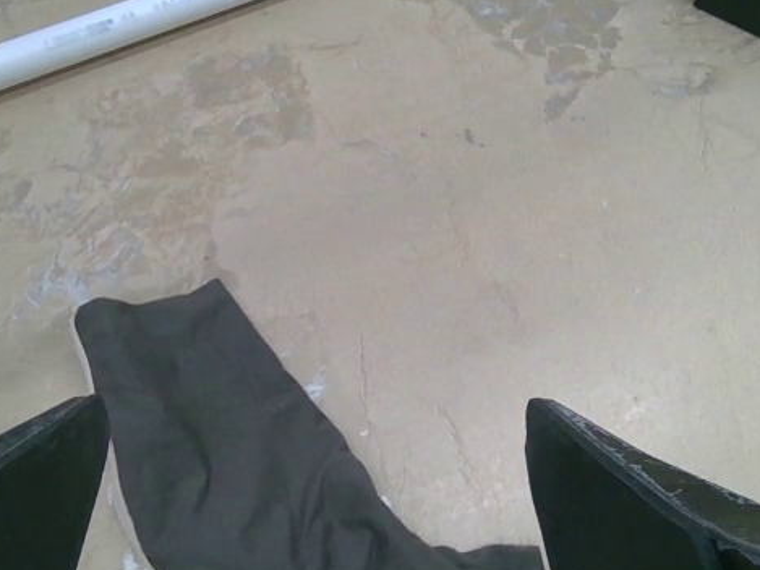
Camera distance of the grey fabric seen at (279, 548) in m? Reply in plain English. Answer: The grey fabric is at a depth of 0.307 m.
